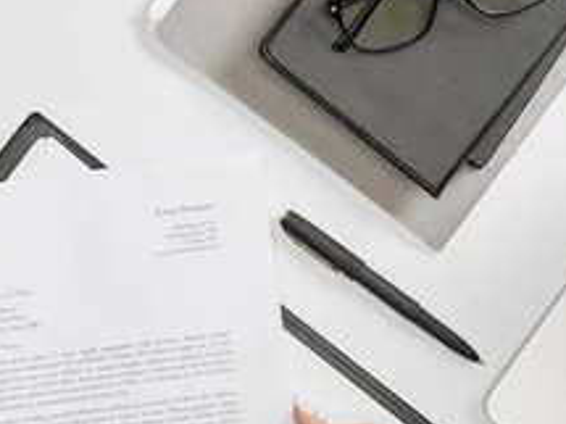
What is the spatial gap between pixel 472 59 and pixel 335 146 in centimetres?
12

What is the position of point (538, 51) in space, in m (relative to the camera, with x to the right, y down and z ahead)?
(0.18, -0.11, 0.86)

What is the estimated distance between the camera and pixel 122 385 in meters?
0.86

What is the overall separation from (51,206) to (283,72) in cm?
20

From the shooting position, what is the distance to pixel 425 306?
896mm

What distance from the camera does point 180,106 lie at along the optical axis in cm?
90

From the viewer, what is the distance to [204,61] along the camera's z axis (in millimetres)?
880

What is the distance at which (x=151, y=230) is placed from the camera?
87cm

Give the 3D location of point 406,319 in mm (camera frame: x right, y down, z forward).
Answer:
(92, 81, 890)

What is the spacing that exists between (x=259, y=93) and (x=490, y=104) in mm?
167

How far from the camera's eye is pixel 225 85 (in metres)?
0.88

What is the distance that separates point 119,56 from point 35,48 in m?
0.06

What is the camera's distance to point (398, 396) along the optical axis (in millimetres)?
895

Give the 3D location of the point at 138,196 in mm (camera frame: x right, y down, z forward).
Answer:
(-107, -12, 872)

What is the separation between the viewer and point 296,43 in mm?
855

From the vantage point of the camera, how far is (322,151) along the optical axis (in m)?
0.88

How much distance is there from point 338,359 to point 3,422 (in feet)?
0.83

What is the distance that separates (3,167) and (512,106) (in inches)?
14.8
